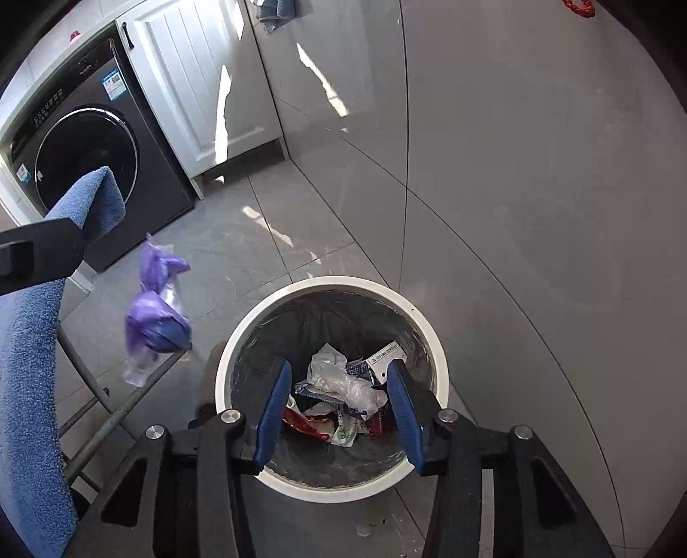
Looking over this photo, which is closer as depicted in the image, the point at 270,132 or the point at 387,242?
the point at 387,242

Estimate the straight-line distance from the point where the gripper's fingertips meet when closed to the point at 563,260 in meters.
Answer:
0.185

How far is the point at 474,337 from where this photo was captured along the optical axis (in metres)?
0.338

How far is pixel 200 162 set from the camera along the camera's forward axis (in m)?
0.797

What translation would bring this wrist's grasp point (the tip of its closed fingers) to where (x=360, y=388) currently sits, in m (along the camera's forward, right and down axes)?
(0.218, 0.028, 0.086)

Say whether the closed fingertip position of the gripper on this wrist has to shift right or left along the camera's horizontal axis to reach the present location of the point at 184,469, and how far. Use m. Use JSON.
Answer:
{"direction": "left", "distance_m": 0.049}

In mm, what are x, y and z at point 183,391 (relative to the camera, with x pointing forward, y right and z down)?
(540, -380, 226)

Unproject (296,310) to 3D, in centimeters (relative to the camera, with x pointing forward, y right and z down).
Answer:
(33.0, -5.4, 1.4)

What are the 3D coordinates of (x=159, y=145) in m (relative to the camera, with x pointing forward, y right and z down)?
(0.638, -0.616, -0.530)

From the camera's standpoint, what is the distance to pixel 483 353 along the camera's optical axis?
0.328 meters

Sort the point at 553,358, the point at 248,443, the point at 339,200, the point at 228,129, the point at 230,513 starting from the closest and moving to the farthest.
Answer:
the point at 230,513
the point at 248,443
the point at 553,358
the point at 339,200
the point at 228,129

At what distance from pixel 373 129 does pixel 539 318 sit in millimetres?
316

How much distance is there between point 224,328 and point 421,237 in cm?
50.2

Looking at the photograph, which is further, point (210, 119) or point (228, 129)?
point (228, 129)

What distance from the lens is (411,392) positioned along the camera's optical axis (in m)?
0.090

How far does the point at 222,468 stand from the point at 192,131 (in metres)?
1.014

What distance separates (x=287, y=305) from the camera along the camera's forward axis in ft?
1.049

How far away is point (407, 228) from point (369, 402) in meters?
0.262

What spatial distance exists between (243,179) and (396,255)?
78.9 cm

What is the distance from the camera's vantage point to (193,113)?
2.067 feet

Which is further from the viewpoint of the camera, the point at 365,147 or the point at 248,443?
the point at 365,147

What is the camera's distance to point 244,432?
69mm

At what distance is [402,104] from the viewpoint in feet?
0.749

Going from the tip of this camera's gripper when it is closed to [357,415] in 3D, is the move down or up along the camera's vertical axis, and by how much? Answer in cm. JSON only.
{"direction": "down", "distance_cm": 13.4}

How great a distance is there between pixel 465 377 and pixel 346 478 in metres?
0.285

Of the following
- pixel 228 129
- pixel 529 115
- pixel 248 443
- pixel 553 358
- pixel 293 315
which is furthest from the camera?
pixel 228 129

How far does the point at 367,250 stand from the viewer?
63.8 cm
